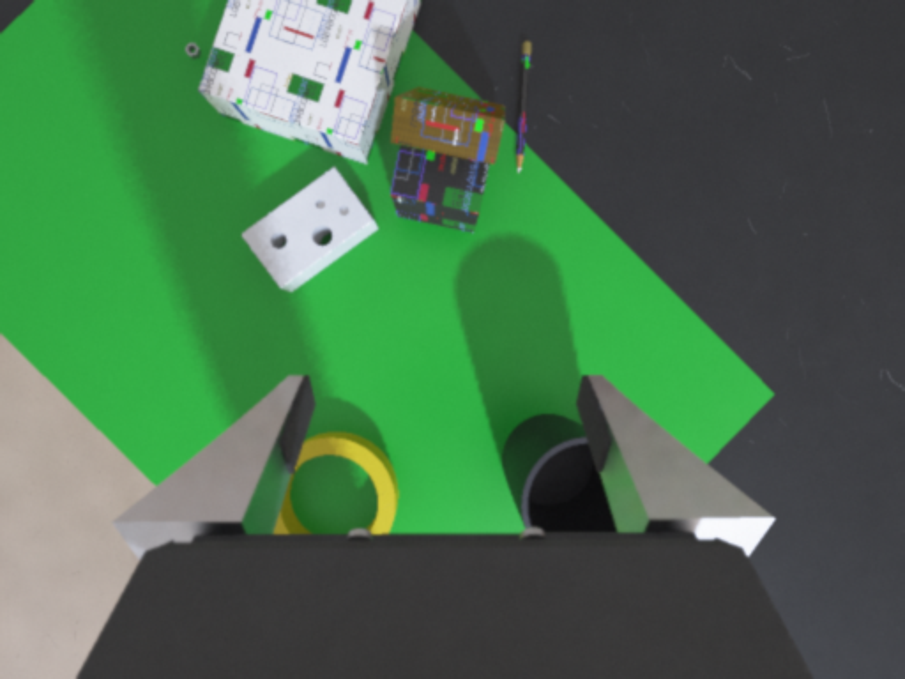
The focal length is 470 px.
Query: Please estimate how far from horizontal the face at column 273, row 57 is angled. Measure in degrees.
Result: approx. 0°
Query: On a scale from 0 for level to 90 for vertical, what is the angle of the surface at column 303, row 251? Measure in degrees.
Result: approx. 0°
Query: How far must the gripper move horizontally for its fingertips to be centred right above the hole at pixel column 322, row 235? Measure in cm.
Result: approx. 13.5 cm
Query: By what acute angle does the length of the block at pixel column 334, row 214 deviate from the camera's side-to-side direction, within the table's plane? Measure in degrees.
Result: approx. 36°
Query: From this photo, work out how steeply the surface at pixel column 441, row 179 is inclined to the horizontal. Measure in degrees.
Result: approx. 0°
